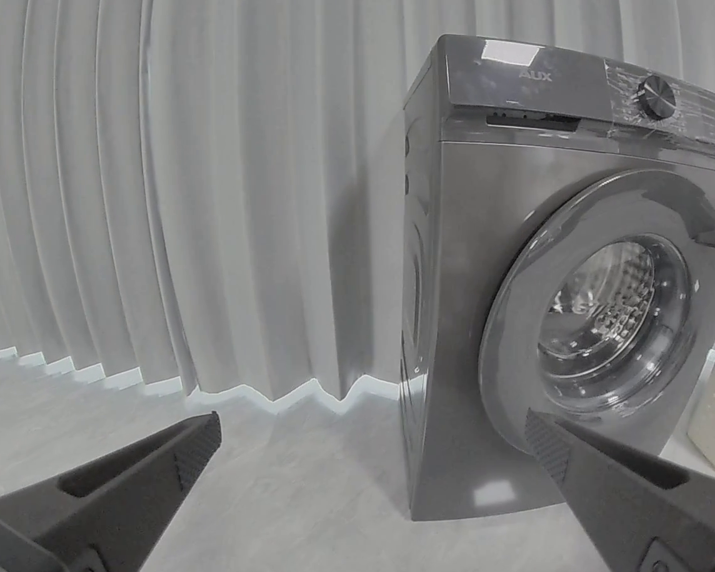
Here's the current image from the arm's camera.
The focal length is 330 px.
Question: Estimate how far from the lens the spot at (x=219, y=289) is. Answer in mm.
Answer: I'd estimate 868 millimeters.

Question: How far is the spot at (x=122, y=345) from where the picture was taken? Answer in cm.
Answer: Its depth is about 95.3 centimeters.

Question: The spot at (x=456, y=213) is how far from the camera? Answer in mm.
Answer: Maybe 355 millimeters.

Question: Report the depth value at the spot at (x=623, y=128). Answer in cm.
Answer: I'd say 29.5 centimeters.

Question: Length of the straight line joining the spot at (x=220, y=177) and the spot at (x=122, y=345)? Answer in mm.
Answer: Estimated: 691 millimeters.

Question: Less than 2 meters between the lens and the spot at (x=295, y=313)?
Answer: Yes

